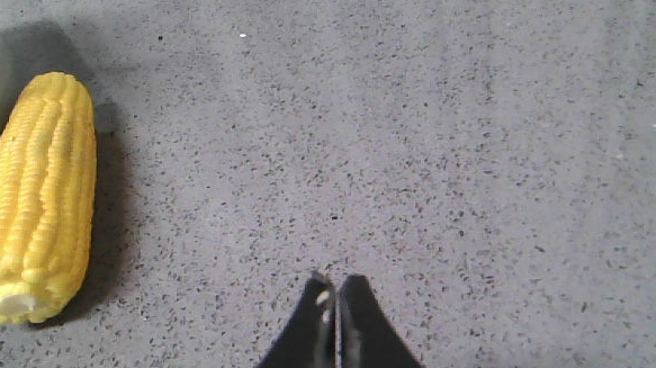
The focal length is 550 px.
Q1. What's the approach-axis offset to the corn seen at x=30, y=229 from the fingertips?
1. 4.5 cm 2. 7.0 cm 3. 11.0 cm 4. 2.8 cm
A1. 3.

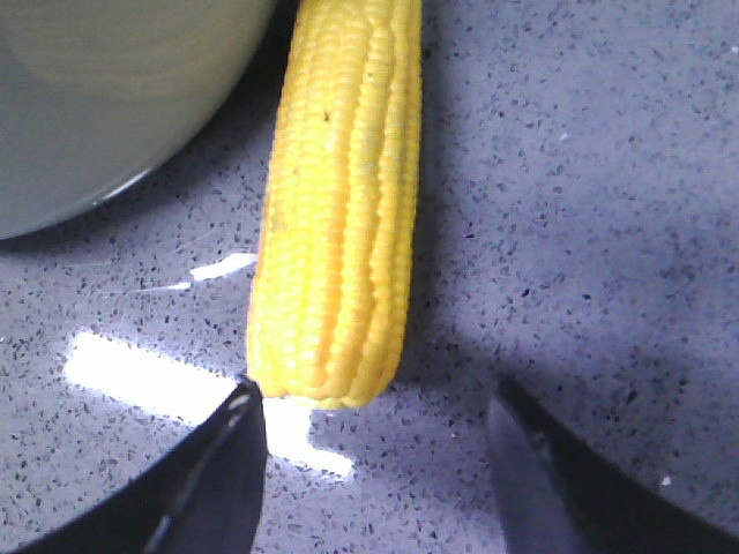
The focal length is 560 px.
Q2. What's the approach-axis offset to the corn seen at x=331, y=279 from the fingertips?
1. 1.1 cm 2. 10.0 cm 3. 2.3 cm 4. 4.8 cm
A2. 4.

